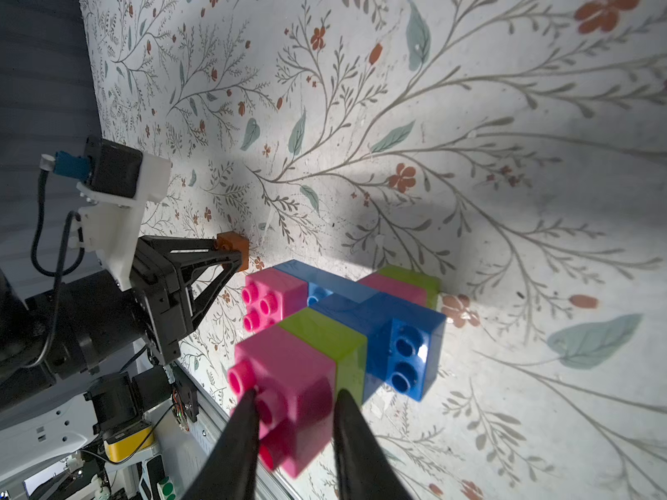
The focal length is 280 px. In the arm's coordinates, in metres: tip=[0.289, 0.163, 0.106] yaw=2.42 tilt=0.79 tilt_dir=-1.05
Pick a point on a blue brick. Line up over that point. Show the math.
Blue brick: at (402, 328)
Spot straight below the gripper: (302, 404)
Gap right in the image ~ 0.013 m
Gap up in the image ~ 0.013 m
Image right, in the arm's axes = (cos(yaw), sin(yaw)) = (cos(2.42), sin(2.42)) = (-0.751, 0.661)
Image up, in the arm's axes = (-sin(yaw), cos(yaw)) = (-0.661, -0.751)
Move = gap right * image right + gap up * image up = 0.013 * (-0.751, 0.661) + 0.013 * (-0.661, -0.751) = (-0.018, -0.001) m
New position = tip + move = (0.289, 0.163) + (-0.018, -0.001) = (0.271, 0.162) m
Distance to move = sqrt((-0.018)**2 + (-0.001)**2) = 0.018 m
Already lined up (within 0.02 m)? 0.018 < 0.02, so yes
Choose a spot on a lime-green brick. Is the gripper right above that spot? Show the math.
Lime-green brick: at (336, 341)
Spot straight below the gripper: (302, 404)
Gap right in the image ~ 0.001 m
Gap up in the image ~ 0.016 m
Image right, in the arm's axes = (cos(yaw), sin(yaw)) = (cos(2.42), sin(2.42)) = (-0.751, 0.661)
Image up, in the arm's axes = (-sin(yaw), cos(yaw)) = (-0.661, -0.751)
Move = gap right * image right + gap up * image up = 0.001 * (-0.751, 0.661) + 0.016 * (-0.661, -0.751) = (-0.011, -0.011) m
New position = tip + move = (0.289, 0.163) + (-0.011, -0.011) = (0.278, 0.152) m
Distance to move = sqrt((-0.011)**2 + (-0.011)**2) = 0.016 m
Lined up (within 0.02 m)? 0.016 < 0.02, so yes
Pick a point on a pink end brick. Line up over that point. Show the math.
Pink end brick: at (280, 367)
Spot straight below the gripper: (302, 404)
Gap right in the image ~ -0.003 m
Gap up in the image ~ 0.014 m
Image right, in the arm's axes = (cos(yaw), sin(yaw)) = (cos(2.42), sin(2.42)) = (-0.751, 0.661)
Image up, in the arm's axes = (-sin(yaw), cos(yaw)) = (-0.661, -0.751)
Move = gap right * image right + gap up * image up = -0.003 * (-0.751, 0.661) + 0.014 * (-0.661, -0.751) = (-0.007, -0.012) m
New position = tip + move = (0.289, 0.163) + (-0.007, -0.012) = (0.282, 0.151) m
Distance to move = sqrt((-0.007)**2 + (-0.012)**2) = 0.014 m
Already lined up (within 0.02 m)? 0.014 < 0.02, so yes
